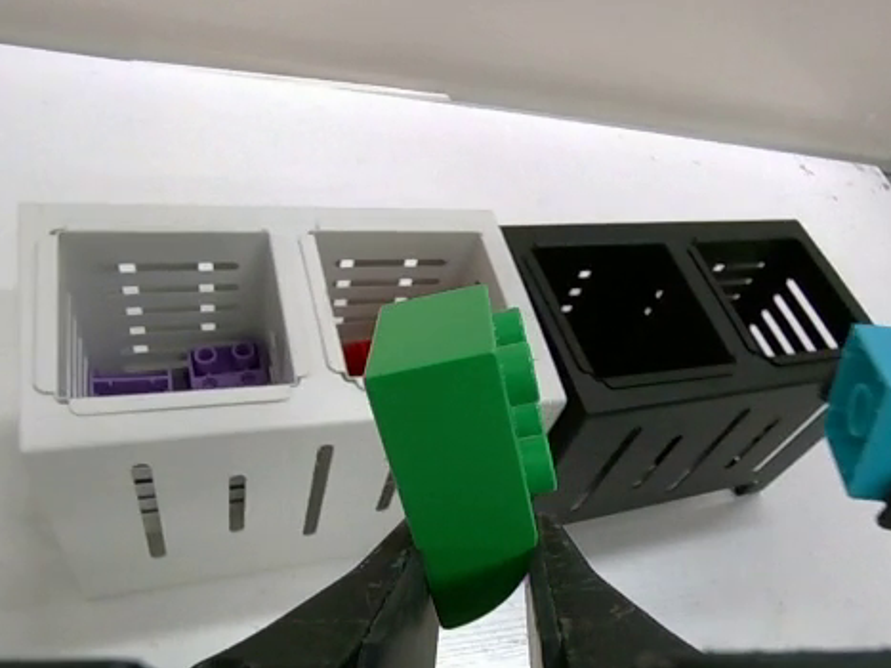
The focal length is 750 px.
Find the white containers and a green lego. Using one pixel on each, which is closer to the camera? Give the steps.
White containers: at (180, 455), depth ≈ 24.9 cm
Green lego: at (456, 445), depth ≈ 11.0 cm
Depths: 11.0 < 24.9
Closer: green lego
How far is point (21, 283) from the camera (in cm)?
25.1
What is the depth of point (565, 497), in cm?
36.4
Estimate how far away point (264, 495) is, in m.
0.290
